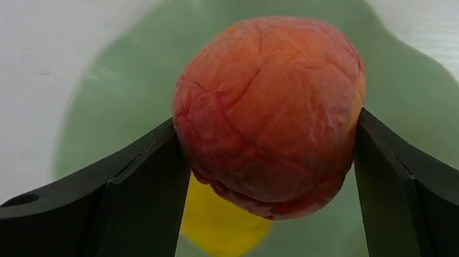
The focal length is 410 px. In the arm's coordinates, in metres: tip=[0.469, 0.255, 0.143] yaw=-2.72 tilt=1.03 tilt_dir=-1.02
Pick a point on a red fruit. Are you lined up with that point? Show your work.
Red fruit: pixel (267, 113)
Spot straight below the gripper: (272, 121)
Gap right in the image ≈ 0.008 m
Gap up in the image ≈ 0.002 m
Image right, in the arm's axes = (cos(yaw), sin(yaw)) = (cos(-2.72), sin(-2.72)) = (-0.912, -0.409)
Image up, in the arm's axes = (-sin(yaw), cos(yaw)) = (0.409, -0.912)
Move = gap right × image right + gap up × image up = 0.008 × (-0.912, -0.409) + 0.002 × (0.409, -0.912) = (-0.006, -0.005) m
New position = tip + move = (0.469, 0.255) + (-0.006, -0.005) = (0.463, 0.250) m
Length of the move = √((-0.006)² + (-0.005)²) = 0.008 m
Lined up (within 0.02 m)? 0.008 < 0.02, so yes
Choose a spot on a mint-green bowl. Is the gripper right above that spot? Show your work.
Mint-green bowl: pixel (419, 96)
Spot straight below the gripper: (272, 121)
Gap right in the image ≈ 0.058 m
Gap up in the image ≈ 0.012 m
Image right, in the arm's axes = (cos(yaw), sin(yaw)) = (cos(-2.72), sin(-2.72)) = (-0.912, -0.409)
Image up, in the arm's axes = (-sin(yaw), cos(yaw)) = (0.409, -0.912)
Move = gap right × image right + gap up × image up = 0.058 × (-0.912, -0.409) + 0.012 × (0.409, -0.912) = (-0.048, -0.035) m
New position = tip + move = (0.469, 0.255) + (-0.048, -0.035) = (0.421, 0.220) m
Length of the move = √((-0.048)² + (-0.035)²) = 0.059 m
Lined up (within 0.02 m)? 0.059 ≥ 0.02, so no
